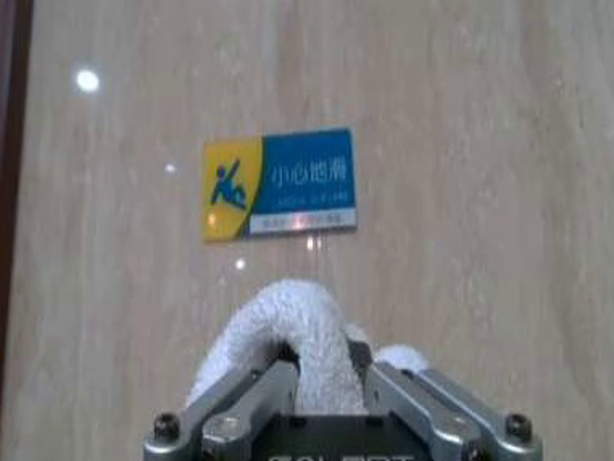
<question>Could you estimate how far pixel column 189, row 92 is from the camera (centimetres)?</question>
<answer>~44.1 cm.</answer>
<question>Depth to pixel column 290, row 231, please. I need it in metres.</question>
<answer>~0.412 m.</answer>
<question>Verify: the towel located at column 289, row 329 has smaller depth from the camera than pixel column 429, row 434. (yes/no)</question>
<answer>No.</answer>
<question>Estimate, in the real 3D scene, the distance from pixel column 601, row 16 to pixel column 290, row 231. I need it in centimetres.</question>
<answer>~28.0 cm.</answer>
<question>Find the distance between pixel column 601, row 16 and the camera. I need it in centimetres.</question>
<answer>~41.6 cm.</answer>
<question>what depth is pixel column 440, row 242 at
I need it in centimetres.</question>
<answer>~39.9 cm.</answer>
